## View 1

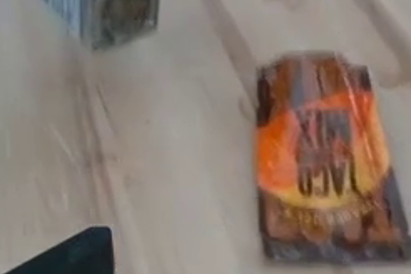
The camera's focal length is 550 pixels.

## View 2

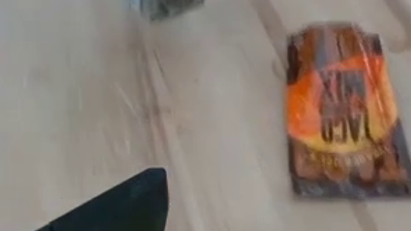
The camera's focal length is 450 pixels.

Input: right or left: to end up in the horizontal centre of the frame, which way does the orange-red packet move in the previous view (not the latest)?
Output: left
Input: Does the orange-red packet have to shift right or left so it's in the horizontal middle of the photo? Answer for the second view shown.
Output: left
